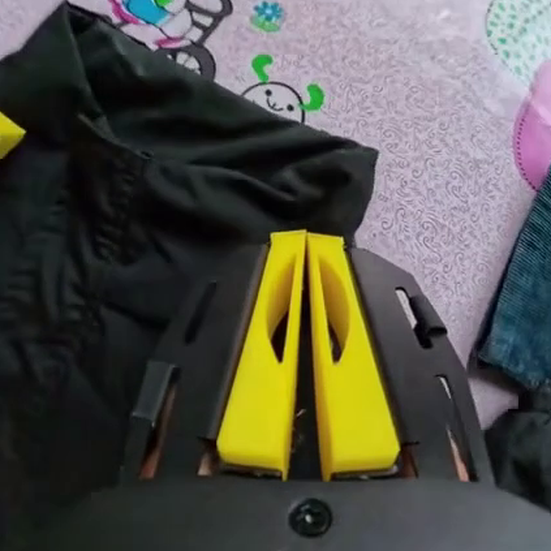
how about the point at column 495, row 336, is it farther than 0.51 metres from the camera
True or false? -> False
